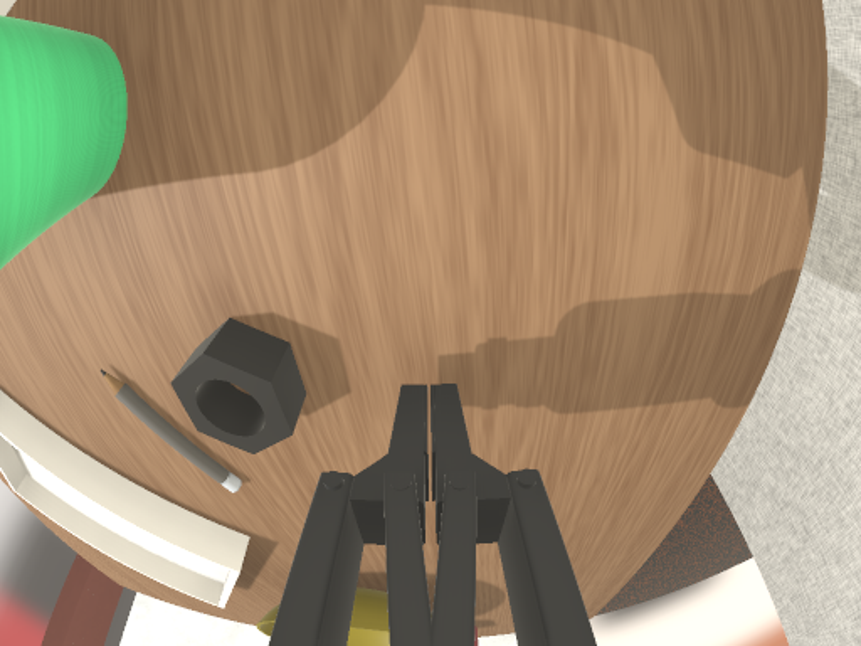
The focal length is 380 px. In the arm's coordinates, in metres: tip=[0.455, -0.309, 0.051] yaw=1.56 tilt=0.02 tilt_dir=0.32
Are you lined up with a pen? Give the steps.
Pen: pixel (172, 434)
Spot straight below the gripper: (428, 383)
Gap right in the picture ≈ -0.115 m
Gap up in the picture ≈ -0.029 m
Picture right, in the arm's axes = (cos(yaw), sin(yaw)) = (cos(1.56), sin(1.56)) = (0.011, 1.000)
Picture up, in the arm's axes = (-sin(yaw), cos(yaw)) = (-1.000, 0.011)
Move = gap right * picture right + gap up * picture up = -0.115 * (0.011, 1.000) + (-0.029) * (-1.000, 0.011) = (0.028, -0.115) m
New position = tip + move = (0.455, -0.309) + (0.028, -0.115) = (0.483, -0.424) m
Length of the move = sqrt(0.028^2 + (-0.115)^2) = 0.118 m
Lined up (within 0.02 m)? 0.118 >= 0.02, so no
